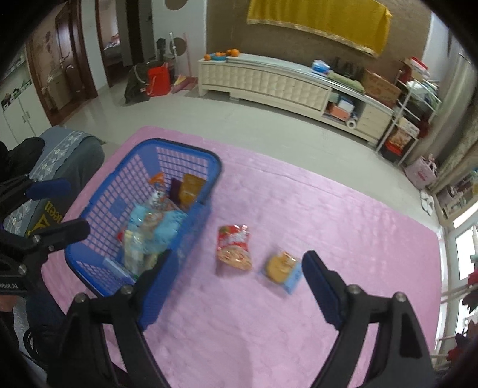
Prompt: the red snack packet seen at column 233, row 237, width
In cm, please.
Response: about 5.5 centimeters

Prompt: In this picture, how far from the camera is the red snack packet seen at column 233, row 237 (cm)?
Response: about 31.8 centimeters

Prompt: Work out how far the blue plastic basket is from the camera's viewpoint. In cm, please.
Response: about 27.9 centimeters

